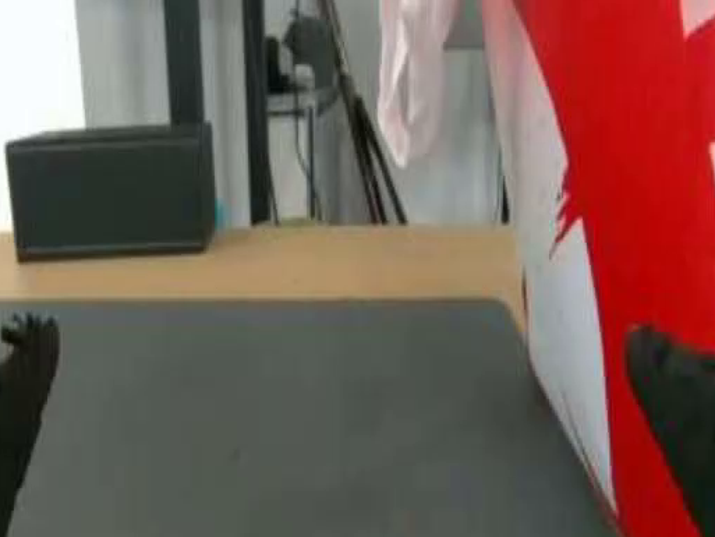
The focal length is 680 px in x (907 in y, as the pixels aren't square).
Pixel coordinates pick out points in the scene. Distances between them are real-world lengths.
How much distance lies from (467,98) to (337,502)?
9.440ft

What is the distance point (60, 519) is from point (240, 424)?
0.12m

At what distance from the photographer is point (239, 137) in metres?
1.44

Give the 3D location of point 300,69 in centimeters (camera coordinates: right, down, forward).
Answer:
(-21.1, -54.0, 251.5)

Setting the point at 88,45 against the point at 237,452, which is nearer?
the point at 237,452

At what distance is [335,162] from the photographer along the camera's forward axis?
109.33 inches

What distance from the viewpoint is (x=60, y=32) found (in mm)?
806

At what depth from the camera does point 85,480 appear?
33.9 cm

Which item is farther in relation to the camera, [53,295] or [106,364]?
[53,295]

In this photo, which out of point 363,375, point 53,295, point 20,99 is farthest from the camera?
point 20,99

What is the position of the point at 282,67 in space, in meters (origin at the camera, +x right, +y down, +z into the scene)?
(-0.233, -0.457, 2.107)

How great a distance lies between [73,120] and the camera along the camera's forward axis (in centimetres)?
82.3

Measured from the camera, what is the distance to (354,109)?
111.87 inches

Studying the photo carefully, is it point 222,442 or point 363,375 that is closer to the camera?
point 222,442

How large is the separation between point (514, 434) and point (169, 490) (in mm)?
187

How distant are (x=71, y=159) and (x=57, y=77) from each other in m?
0.18

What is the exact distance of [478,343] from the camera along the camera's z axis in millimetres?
496

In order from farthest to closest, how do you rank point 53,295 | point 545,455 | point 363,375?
point 53,295 → point 363,375 → point 545,455

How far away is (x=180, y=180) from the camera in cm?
68.9

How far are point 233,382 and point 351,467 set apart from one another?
0.410ft

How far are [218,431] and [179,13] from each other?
0.65 metres

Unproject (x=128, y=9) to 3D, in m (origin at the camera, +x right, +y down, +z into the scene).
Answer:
(-0.321, -0.273, 0.951)

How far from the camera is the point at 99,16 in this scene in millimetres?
867
